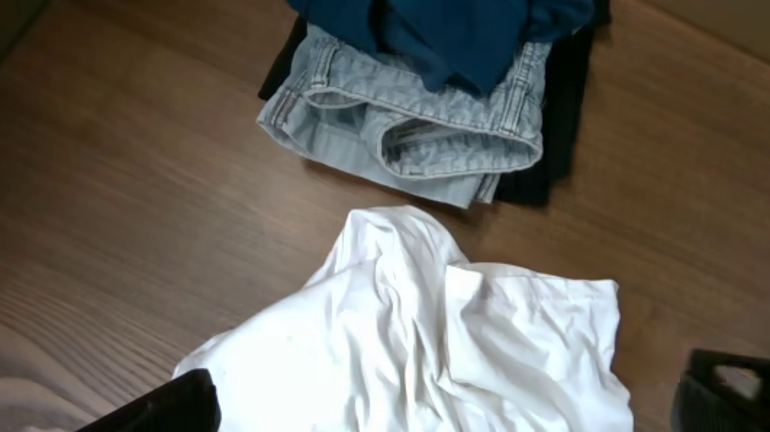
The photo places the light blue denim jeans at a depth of 375 mm.
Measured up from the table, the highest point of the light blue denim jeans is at 88 mm.
